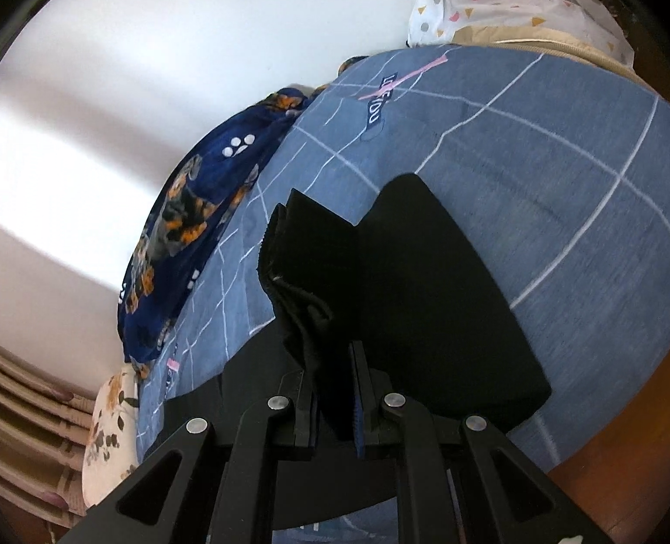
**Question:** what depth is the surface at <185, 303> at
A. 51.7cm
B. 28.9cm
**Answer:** A

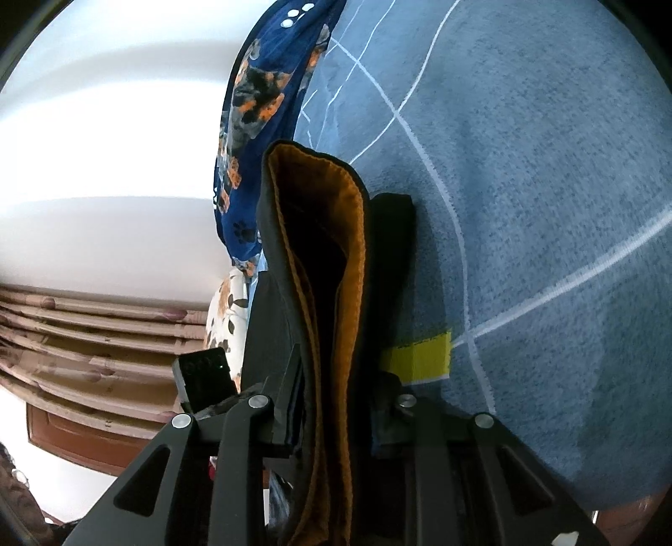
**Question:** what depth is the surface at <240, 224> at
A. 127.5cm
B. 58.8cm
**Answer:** B

